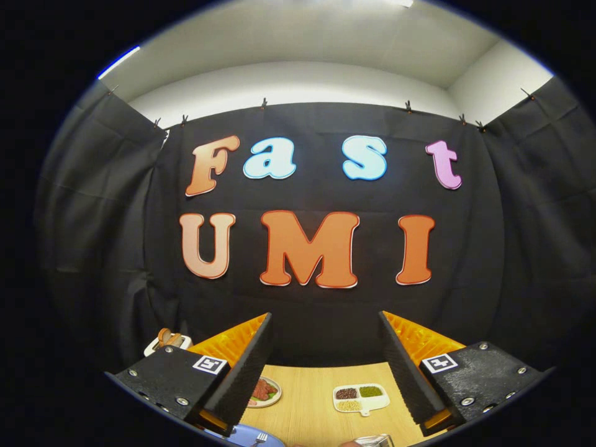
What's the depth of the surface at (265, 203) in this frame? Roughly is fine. ~76cm
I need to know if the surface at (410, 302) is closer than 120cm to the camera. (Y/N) Y
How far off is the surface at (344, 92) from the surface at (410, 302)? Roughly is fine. ~133cm
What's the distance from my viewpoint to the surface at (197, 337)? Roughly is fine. ~76cm
